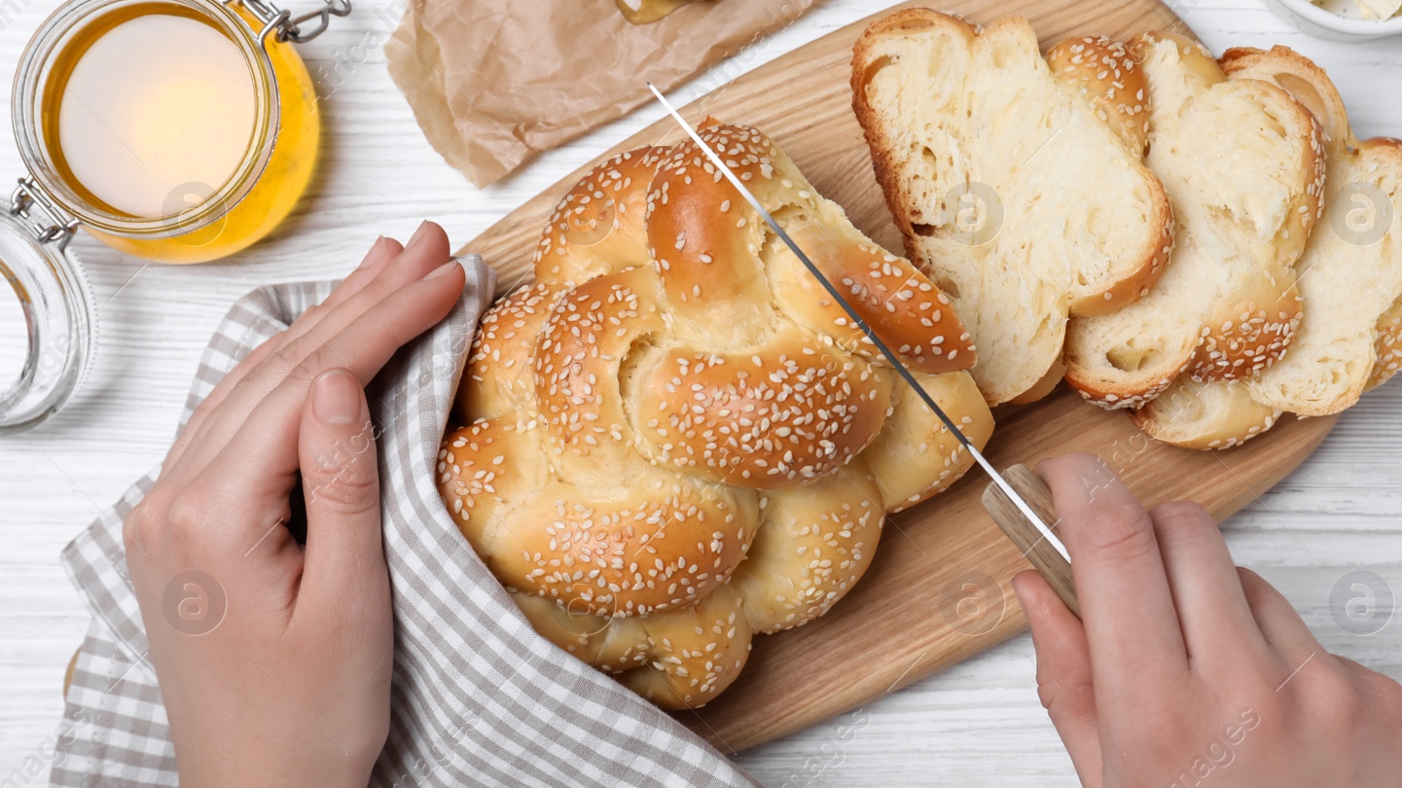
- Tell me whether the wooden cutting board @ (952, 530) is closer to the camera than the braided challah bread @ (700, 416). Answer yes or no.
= No.
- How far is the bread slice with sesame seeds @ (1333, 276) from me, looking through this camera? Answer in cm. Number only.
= 41.9
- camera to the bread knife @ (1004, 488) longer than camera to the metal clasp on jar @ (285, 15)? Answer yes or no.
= No.
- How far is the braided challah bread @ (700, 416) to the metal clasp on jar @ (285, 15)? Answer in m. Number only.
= 0.186
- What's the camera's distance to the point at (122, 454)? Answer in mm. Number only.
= 466
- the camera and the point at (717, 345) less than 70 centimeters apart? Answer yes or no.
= Yes.
